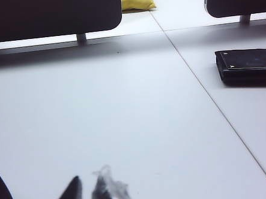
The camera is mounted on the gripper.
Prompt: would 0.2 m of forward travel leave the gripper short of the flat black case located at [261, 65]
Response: yes

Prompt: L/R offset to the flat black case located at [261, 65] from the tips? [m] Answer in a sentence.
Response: I need to move sideways to line up with the flat black case located at [261, 65], and the move is 0.228 m right.

